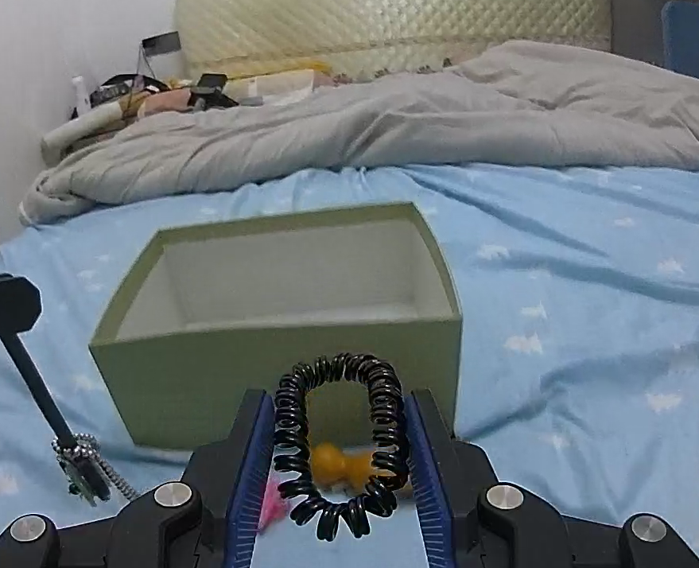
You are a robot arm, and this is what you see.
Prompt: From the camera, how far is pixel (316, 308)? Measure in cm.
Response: 48.4

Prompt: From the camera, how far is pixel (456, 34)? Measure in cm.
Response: 168.0

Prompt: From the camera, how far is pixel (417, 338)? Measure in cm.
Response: 28.9

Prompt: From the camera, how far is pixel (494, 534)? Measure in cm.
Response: 7.3

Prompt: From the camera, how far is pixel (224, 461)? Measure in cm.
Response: 9.0

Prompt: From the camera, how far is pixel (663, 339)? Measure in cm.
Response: 37.9

